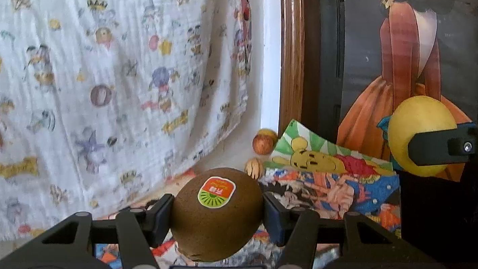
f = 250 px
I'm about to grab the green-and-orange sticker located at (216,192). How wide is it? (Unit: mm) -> 17 millimeters
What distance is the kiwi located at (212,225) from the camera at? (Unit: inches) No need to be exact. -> 5 inches
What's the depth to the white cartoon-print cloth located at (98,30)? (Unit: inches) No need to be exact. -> 13 inches
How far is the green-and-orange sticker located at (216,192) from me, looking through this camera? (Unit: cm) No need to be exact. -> 13 centimeters
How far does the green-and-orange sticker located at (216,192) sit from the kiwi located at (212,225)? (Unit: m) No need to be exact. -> 0.02 meters
